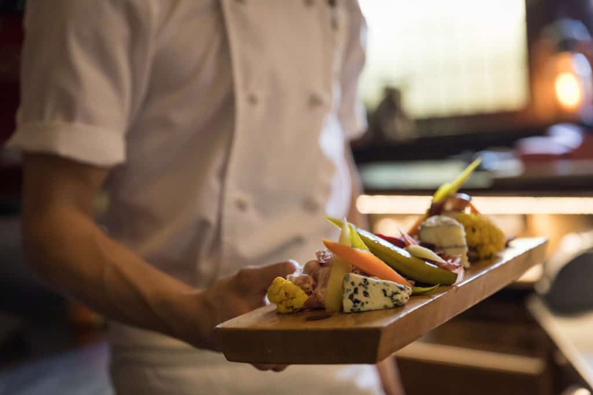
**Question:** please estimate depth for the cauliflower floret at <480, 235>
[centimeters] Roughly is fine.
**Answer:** 141

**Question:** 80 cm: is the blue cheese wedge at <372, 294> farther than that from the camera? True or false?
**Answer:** true

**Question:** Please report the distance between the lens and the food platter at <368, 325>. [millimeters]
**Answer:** 1040

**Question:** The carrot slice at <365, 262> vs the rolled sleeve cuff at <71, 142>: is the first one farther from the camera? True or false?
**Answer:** false

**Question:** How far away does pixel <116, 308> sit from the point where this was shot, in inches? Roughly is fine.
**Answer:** 56

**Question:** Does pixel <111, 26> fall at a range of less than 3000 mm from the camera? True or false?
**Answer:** true

